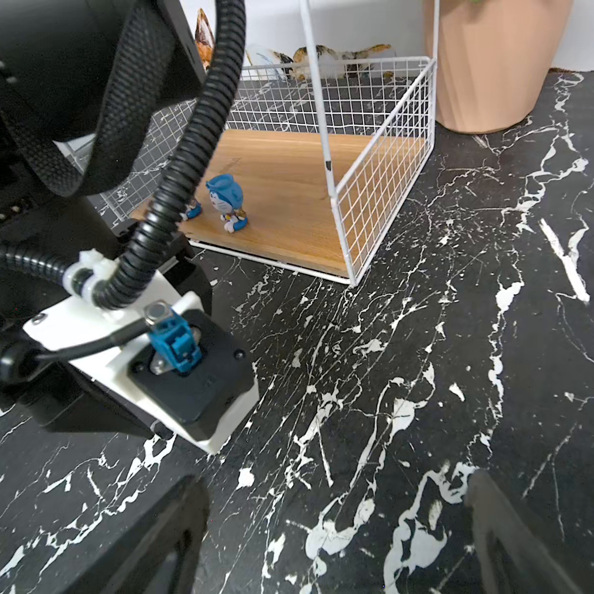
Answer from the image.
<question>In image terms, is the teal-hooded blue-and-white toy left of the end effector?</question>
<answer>Yes</answer>
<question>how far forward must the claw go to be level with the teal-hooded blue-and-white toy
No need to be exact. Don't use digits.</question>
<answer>Twenty-four centimetres</answer>
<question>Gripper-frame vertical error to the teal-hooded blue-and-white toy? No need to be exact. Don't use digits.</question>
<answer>Four centimetres up</answer>
